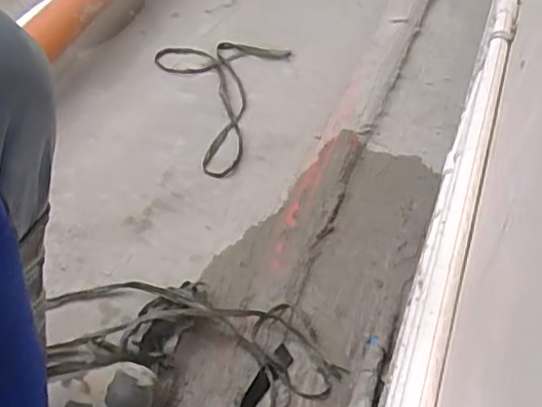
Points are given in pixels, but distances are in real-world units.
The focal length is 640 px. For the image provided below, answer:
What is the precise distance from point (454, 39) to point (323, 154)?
53.3 centimetres

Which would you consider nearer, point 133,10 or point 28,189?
point 28,189

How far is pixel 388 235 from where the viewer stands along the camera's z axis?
990 mm

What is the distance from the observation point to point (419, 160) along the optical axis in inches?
43.96

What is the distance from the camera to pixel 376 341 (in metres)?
0.838

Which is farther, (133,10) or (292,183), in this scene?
(133,10)

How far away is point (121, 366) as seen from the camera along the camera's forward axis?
0.748 meters

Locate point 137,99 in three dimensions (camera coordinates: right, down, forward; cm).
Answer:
(-25.4, -19.7, 119.9)

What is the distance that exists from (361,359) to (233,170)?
1.309ft

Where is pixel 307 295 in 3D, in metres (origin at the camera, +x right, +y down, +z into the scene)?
(0.050, 0.126, 0.900)

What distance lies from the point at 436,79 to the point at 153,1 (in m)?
0.649

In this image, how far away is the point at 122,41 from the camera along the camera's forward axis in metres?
1.347

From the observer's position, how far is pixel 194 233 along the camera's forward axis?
98.4cm

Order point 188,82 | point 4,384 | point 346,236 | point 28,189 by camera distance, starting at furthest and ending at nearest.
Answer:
point 188,82 → point 346,236 → point 28,189 → point 4,384

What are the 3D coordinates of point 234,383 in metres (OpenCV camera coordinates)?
(-0.045, 0.221, 0.807)

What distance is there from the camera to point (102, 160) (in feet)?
3.540

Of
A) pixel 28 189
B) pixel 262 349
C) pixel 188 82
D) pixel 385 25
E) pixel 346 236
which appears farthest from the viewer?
pixel 385 25

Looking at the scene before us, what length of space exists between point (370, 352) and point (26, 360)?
530mm

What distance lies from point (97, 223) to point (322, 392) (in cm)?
42.0

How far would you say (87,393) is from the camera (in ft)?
2.352

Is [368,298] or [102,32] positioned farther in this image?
[102,32]

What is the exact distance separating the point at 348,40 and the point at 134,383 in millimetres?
900

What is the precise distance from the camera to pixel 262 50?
4.330ft
